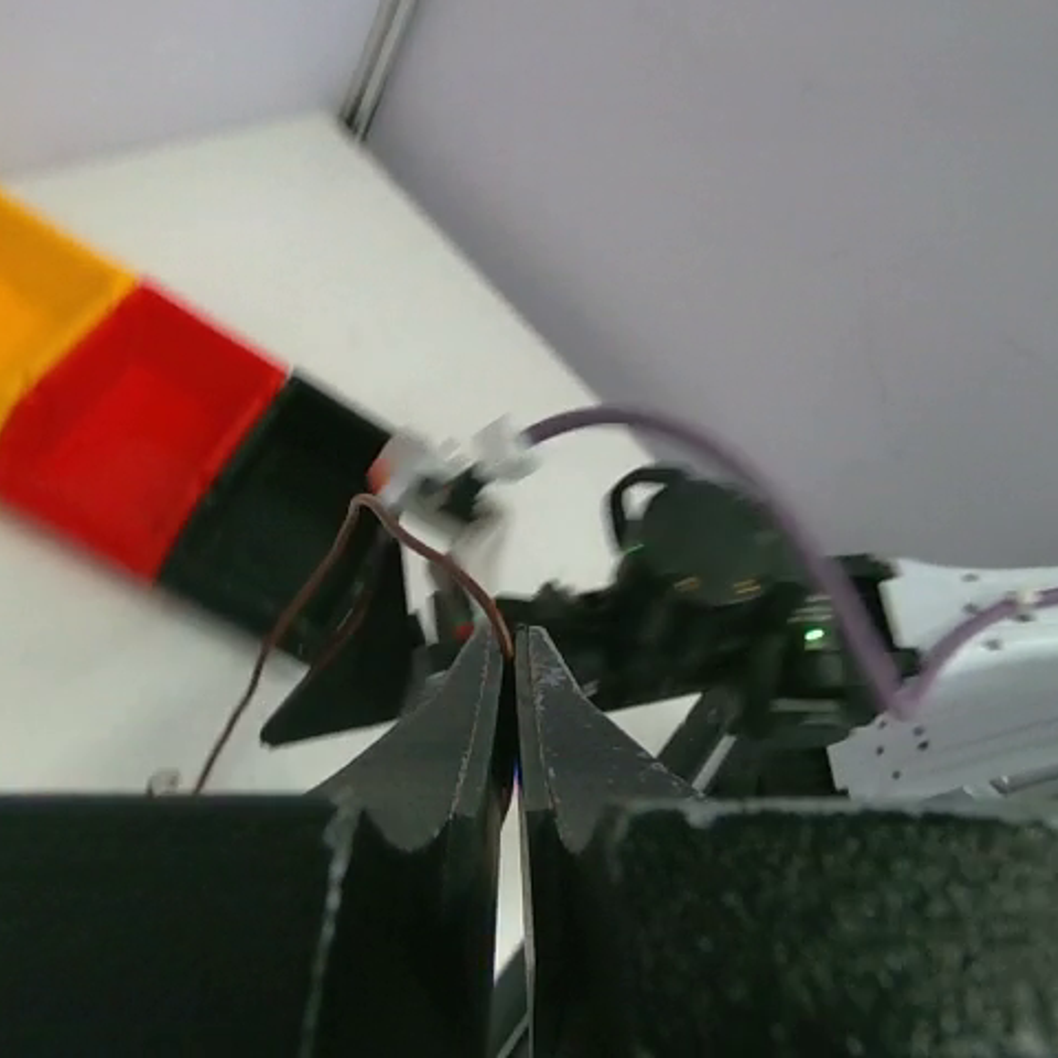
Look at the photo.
Can I get the width of the red open-top plastic bin? I need it in inches.
=> Close to 4.9 inches.
What would a ruler say the red open-top plastic bin is, lengthwise? I need it in inches.
=> My estimate is 7.0 inches.
How far into the scene is the red open-top plastic bin, counting from the camera? I need it in inches.
=> Depth: 24.1 inches.
